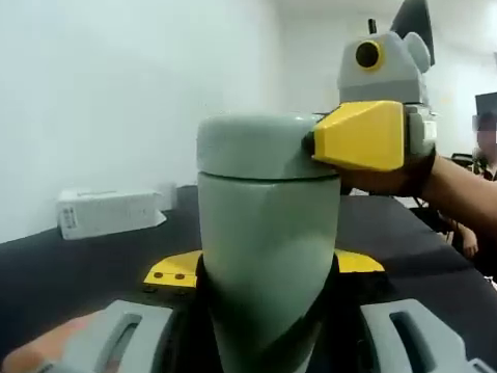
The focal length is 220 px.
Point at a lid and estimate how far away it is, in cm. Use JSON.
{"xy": [239, 145], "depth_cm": 6.9}
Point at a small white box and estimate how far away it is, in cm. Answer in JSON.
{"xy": [88, 213], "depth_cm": 25.7}
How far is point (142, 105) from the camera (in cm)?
51.7
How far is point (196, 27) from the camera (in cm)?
72.6
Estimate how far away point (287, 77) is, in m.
2.341
